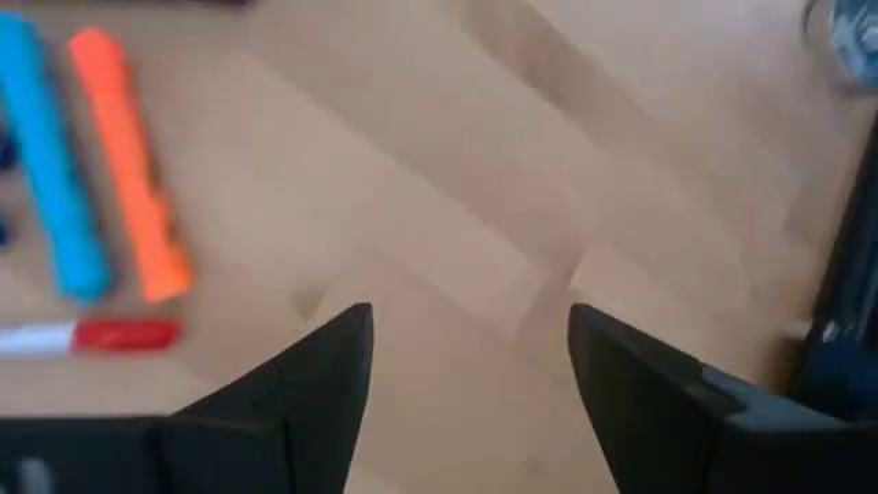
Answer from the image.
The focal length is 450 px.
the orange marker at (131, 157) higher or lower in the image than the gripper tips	higher
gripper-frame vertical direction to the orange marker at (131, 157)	up
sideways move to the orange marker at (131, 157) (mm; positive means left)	146
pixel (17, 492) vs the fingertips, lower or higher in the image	lower
